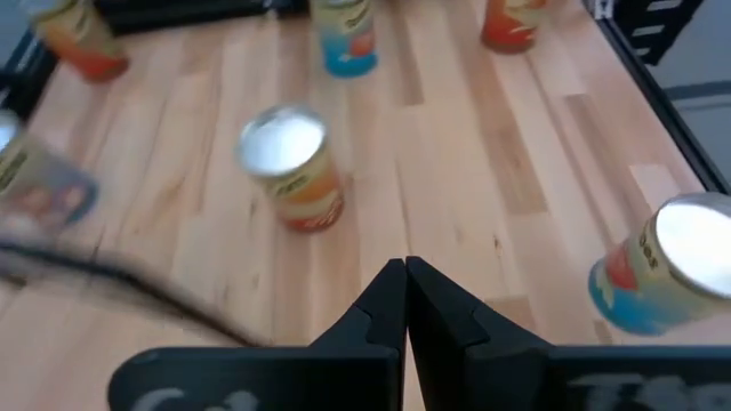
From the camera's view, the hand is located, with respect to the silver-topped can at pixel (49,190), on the right.
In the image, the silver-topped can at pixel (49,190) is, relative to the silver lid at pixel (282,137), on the left.
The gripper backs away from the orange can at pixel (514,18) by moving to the left.
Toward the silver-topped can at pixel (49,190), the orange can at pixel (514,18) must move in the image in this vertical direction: down.
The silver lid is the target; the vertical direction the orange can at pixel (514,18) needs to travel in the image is down.
